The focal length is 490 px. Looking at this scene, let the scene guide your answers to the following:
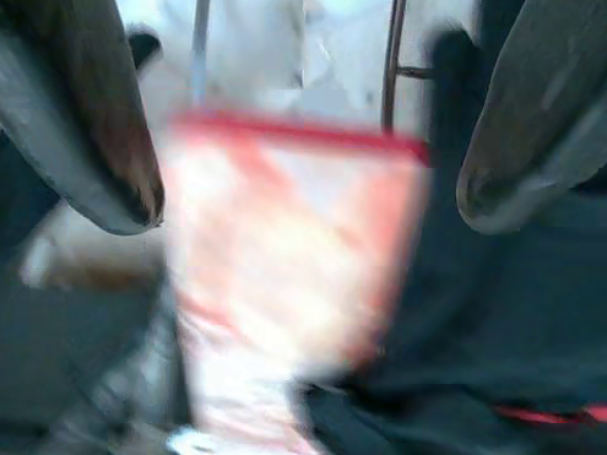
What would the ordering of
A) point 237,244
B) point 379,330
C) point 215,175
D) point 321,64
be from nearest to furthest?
1. point 215,175
2. point 237,244
3. point 379,330
4. point 321,64

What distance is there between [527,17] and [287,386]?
12.02 inches

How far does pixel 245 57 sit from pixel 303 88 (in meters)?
0.13

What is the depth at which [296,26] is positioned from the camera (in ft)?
2.95

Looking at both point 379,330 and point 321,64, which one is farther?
point 321,64

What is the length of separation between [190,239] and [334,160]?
0.08m

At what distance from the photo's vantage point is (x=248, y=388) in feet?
1.16

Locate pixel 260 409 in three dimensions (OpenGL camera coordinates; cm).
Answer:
(-3.5, -14.8, -39.3)

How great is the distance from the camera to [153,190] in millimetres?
99

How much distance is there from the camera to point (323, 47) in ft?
3.03

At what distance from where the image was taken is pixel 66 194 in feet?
0.25

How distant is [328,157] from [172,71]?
0.88 metres

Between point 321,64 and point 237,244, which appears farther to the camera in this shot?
point 321,64

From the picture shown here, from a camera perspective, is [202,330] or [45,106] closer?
[45,106]

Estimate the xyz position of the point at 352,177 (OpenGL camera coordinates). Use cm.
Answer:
(1.9, 1.9, -18.6)

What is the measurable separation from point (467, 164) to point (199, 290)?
0.581ft

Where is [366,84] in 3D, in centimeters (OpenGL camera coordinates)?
(12.3, 28.1, -97.5)

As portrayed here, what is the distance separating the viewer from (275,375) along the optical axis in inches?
12.92

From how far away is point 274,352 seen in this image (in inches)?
11.74

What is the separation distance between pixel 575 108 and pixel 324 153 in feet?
0.38

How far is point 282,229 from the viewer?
208 millimetres

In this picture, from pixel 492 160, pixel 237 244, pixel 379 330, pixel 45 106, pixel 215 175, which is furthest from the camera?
pixel 379 330

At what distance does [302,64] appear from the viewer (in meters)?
0.95
